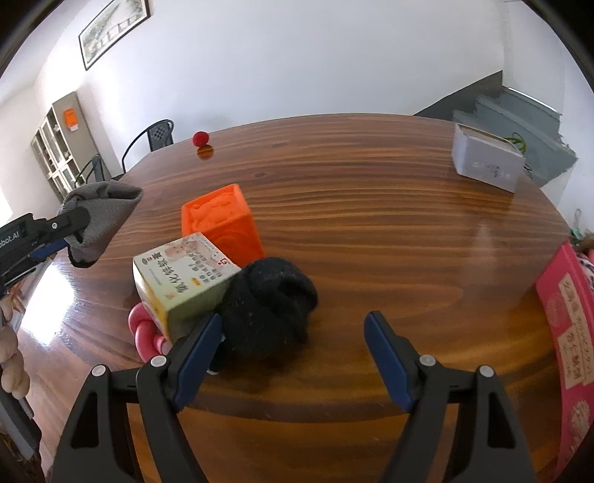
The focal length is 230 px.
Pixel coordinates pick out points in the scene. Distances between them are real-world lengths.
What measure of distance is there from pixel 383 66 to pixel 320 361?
1.752m

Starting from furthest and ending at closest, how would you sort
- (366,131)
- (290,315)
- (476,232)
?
(366,131) → (476,232) → (290,315)

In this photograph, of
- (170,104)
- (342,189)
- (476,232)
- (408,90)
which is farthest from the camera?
(170,104)

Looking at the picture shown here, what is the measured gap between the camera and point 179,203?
29.2cm

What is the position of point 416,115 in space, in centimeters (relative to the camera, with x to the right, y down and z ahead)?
(89.3, -95.3, 134.8)

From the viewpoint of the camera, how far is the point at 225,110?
160.4 cm

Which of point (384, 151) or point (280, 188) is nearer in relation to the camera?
point (280, 188)

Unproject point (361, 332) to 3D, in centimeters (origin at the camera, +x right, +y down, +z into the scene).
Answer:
(4.2, 5.7, 13.3)

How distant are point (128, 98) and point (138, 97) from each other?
0.161 meters

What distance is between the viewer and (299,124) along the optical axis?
1.510 ft

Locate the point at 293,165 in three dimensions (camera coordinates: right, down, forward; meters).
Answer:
(-0.005, -0.108, 0.310)

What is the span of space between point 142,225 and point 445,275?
14.25 inches

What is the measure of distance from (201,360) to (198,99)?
209.1 cm

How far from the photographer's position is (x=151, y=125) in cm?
149.6

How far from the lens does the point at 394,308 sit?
0.140m

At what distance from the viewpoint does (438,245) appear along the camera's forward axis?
0.566 feet

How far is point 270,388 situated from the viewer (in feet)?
0.376

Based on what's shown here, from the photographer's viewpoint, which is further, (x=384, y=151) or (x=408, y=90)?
(x=408, y=90)

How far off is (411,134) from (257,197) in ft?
1.060

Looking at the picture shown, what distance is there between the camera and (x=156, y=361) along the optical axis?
0.212ft

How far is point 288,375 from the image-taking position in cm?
12.0

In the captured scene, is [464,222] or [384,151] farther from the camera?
[384,151]

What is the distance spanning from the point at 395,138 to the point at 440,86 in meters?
1.495
